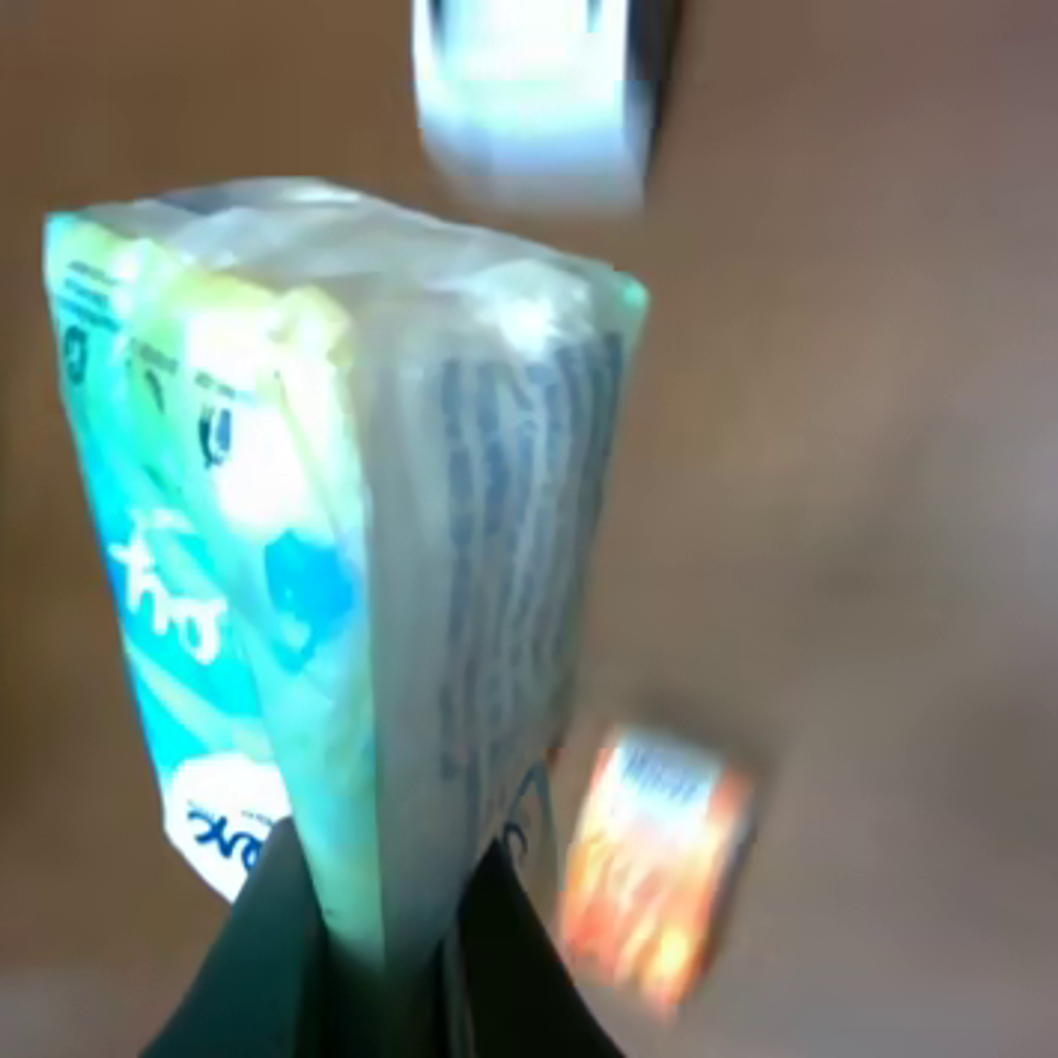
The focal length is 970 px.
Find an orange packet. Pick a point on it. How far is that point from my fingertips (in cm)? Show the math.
Where the fingertips would meet: at (412, 872), depth: about 9.5 cm
Orange packet: at (666, 821), depth: about 32.7 cm
Forward = object depth - fingertip depth = 32.7 - 9.5 = 23.2 cm
Right of the fingertips: about 8.5 cm
Down from the fingertips: about 6.8 cm
Straight-line distance = sqrt(forward^2 + right^2 + down^2) = sqrt(23.2^2 + 8.5^2 + 6.8^2) = 25.6 cm
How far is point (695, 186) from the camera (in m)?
0.38
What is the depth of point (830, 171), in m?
0.35
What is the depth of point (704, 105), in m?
0.38
